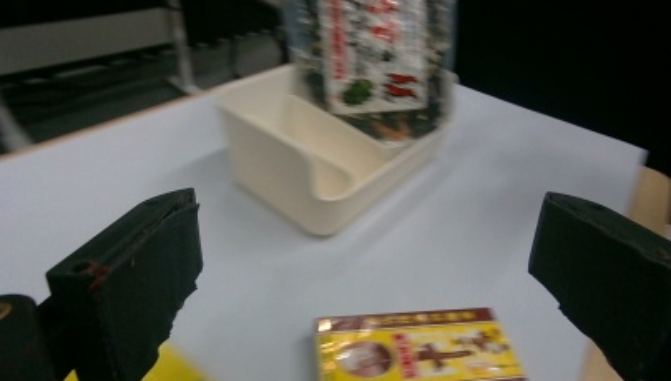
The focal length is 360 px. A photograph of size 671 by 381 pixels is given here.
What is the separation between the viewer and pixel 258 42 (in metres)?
2.539

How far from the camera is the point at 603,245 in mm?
70

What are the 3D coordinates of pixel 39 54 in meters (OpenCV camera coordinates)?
(-1.130, -0.519, 1.356)

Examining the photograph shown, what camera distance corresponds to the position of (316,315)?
25.4cm

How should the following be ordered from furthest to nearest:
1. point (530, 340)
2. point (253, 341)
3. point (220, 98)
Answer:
point (220, 98)
point (530, 340)
point (253, 341)

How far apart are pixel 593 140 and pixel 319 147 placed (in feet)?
1.307

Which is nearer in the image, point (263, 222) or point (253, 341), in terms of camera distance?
point (253, 341)

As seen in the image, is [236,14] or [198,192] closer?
[198,192]

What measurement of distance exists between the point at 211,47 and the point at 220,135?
7.404 ft

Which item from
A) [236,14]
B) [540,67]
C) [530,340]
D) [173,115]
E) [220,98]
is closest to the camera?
[530,340]

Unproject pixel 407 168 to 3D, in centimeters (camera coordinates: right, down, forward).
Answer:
(7.3, -2.2, 36.6)

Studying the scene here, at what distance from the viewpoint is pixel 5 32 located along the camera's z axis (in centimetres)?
125.8

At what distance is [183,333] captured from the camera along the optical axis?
0.234 metres

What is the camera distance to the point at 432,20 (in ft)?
1.171

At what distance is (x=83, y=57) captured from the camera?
147.8 centimetres

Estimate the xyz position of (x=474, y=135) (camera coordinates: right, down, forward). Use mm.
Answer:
(183, -73, 479)

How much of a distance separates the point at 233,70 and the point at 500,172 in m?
2.007

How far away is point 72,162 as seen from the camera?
35.8cm

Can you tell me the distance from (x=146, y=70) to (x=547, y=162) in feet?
7.048

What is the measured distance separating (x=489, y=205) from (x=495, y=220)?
0.073ft

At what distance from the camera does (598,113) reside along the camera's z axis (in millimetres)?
606

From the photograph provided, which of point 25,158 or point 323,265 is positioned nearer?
point 323,265

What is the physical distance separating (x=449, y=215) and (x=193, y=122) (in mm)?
317
